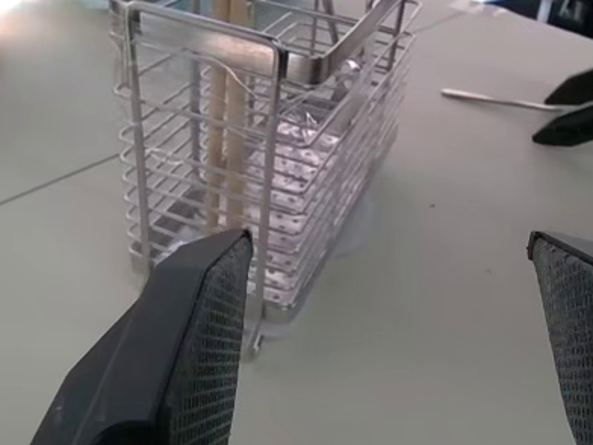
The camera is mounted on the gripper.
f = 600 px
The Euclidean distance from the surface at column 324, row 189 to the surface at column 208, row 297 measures 0.188m.
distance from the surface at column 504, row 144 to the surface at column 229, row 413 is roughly 0.408m
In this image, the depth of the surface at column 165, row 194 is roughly 0.264m.
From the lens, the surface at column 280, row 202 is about 0.241m away.
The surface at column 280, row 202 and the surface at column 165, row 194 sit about 0.055m from each other.
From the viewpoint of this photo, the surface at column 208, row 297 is 0.078m away.
